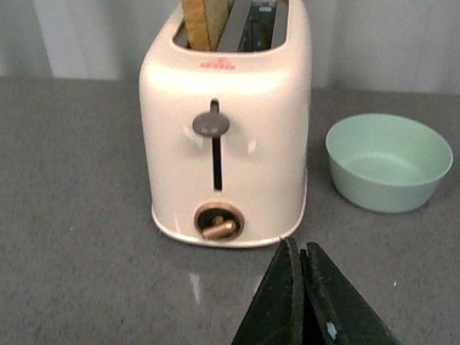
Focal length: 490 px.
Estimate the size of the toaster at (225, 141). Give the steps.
Real size ≈ 17.9 cm
Edges: (225, 27), (225, 247)
Size in pixels = 247 − 27 = 220 px
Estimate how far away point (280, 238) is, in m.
0.397
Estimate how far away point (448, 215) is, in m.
0.453
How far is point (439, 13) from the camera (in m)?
0.598
